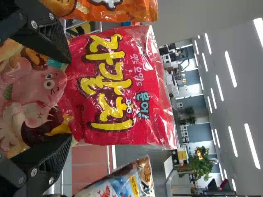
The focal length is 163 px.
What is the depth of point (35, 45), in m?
0.13
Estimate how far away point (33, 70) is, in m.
0.16
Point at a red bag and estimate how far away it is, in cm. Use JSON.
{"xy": [115, 86], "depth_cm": 15.9}
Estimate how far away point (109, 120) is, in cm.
15.2
